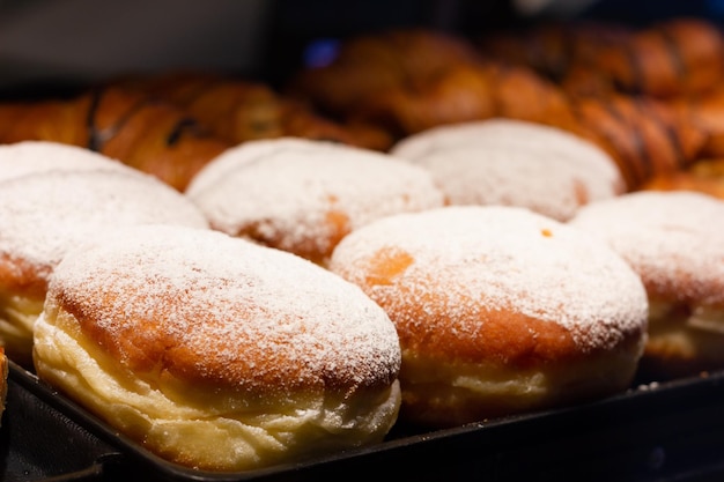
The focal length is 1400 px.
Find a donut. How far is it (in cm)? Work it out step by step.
Position in the image: (218, 350)
Endpoints: (44, 309), (398, 388)
Apparent span = sqrt((398 - 44)**2 + (388 - 309)**2) = 363 px
True span ~ 8.9 cm
Distance from the camera = focal length * true span / apparent span = 1400 * 8.9 / 363 = 34.3 cm
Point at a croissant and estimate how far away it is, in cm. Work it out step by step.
Position in the image: (239, 106)
Endpoints: (115, 81), (371, 141)
Apparent span = sqrt((371 - 115)**2 + (141 - 81)**2) = 263 px
True span ~ 10.7 cm
Distance from the camera = focal length * true span / apparent span = 1400 * 10.7 / 263 = 57.0 cm
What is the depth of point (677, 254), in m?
0.45
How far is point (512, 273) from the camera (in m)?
0.39
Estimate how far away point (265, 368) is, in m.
0.34
